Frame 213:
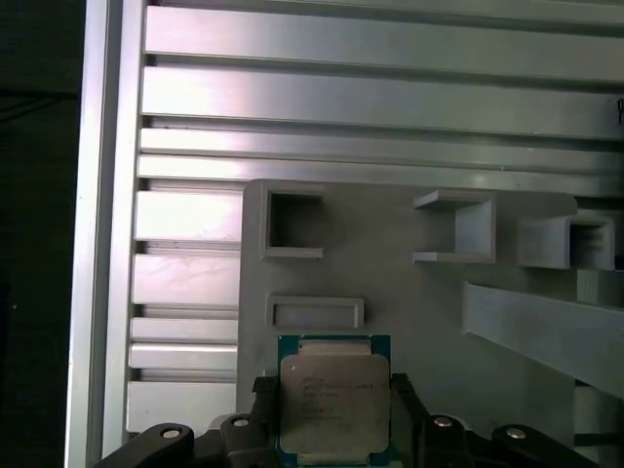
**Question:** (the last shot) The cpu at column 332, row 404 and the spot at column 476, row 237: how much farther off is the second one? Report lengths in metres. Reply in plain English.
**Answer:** by 0.073 m

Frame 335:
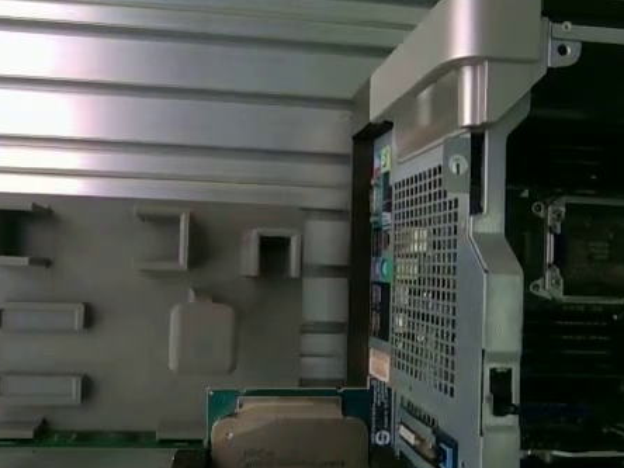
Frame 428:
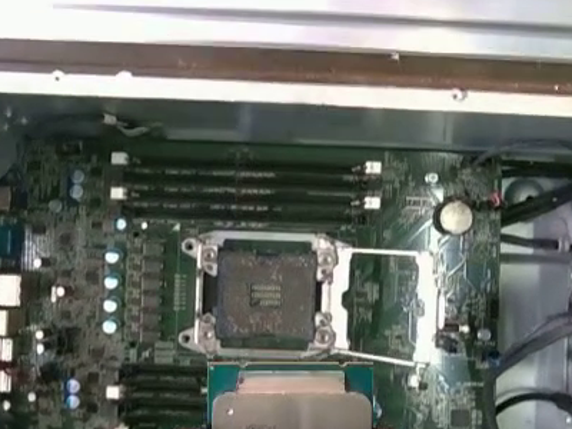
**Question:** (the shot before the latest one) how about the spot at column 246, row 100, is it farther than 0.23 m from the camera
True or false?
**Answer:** True.

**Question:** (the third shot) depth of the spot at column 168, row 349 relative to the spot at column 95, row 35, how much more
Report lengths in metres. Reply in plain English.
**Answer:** 0.145 m farther.

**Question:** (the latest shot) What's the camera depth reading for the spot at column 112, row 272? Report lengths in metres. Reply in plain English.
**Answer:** Estimated at 0.335 m.

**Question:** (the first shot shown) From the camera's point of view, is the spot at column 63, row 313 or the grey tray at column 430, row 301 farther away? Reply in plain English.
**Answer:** Farther: the spot at column 63, row 313

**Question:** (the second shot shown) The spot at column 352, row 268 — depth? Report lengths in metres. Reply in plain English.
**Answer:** Maybe 0.383 m.

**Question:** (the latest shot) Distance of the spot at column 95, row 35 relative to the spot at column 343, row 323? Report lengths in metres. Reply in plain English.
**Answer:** approx 0.214 m

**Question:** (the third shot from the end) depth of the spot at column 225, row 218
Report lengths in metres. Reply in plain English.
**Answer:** Around 0.246 m.

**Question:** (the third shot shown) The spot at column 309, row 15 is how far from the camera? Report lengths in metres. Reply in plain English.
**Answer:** Roughly 0.375 m from the viewpoint.

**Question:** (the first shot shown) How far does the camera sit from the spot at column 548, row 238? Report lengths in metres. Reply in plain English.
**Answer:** It's 0.223 m away.

